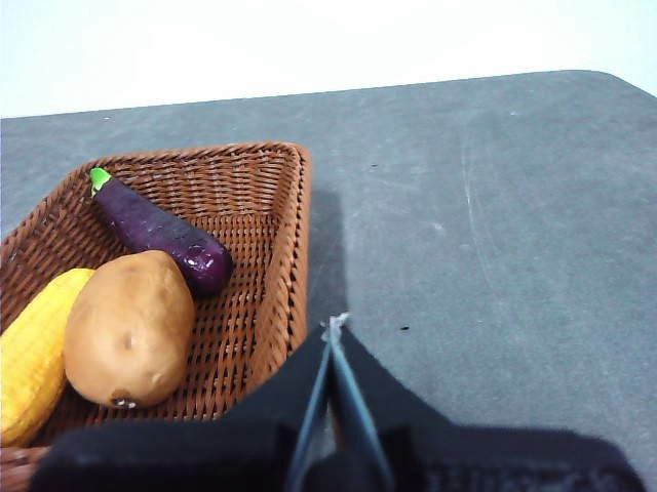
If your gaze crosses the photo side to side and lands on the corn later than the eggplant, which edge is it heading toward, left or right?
left
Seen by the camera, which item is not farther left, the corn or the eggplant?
the eggplant
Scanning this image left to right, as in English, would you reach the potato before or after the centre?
before
